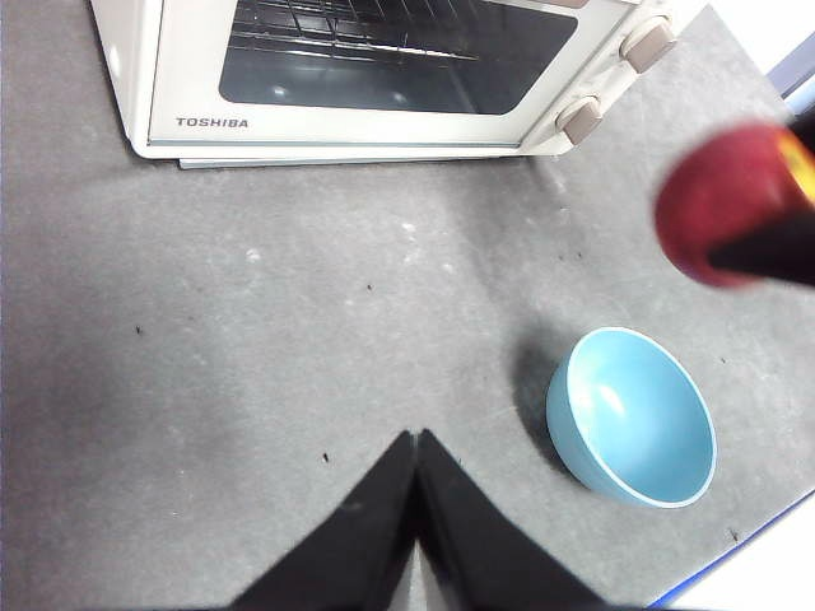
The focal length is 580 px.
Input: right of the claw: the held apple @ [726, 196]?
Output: Yes
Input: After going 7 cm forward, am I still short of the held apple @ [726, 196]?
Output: Yes
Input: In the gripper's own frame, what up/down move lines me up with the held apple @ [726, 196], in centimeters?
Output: The gripper should go 3.2 cm up.
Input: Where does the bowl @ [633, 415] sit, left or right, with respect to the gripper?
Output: Right!
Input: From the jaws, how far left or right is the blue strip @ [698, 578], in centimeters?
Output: My estimate is 19.5 cm to the right.
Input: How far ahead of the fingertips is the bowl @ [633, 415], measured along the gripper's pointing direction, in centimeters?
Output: Around 27.0 cm to go.
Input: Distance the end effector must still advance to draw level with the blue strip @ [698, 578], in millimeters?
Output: 208 mm forward.
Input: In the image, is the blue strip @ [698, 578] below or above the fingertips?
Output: The blue strip @ [698, 578] appears below the fingertips in the image.
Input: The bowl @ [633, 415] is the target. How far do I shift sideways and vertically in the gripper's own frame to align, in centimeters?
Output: Move the gripper 15.9 cm to the right and 15.6 cm down.
